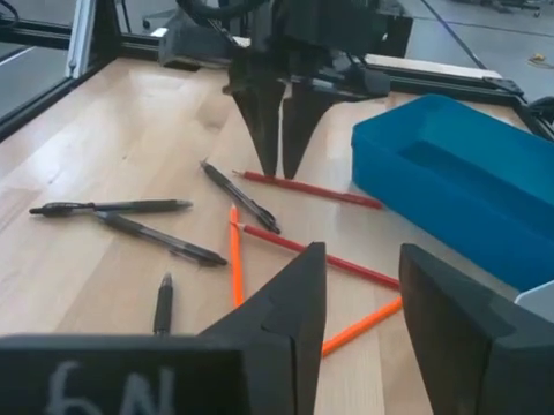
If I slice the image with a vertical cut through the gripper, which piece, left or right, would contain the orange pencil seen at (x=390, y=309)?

Right

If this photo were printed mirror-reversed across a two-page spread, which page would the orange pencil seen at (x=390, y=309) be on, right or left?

Left

